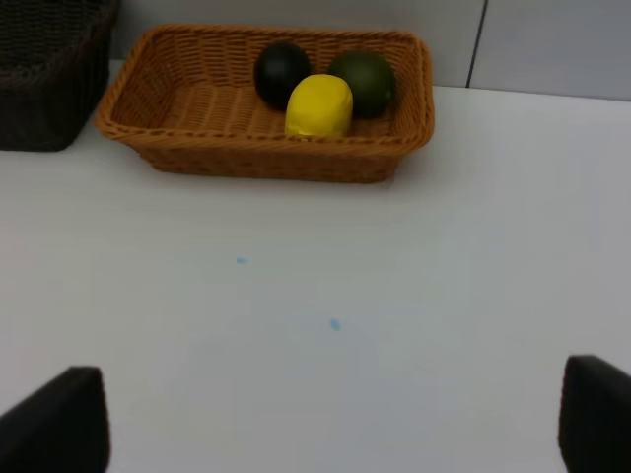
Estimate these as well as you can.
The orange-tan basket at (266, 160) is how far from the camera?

Around 0.517 metres.

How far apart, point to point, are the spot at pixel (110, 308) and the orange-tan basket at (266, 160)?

Around 0.178 metres.

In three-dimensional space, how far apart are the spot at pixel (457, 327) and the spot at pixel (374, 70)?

Around 0.274 metres.

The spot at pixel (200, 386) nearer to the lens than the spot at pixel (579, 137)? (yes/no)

Yes.

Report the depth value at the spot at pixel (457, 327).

Around 0.440 metres.

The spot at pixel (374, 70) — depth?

Around 0.581 metres.

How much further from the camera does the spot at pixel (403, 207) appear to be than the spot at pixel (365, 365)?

Around 0.112 metres.

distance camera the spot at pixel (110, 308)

Around 0.455 metres.

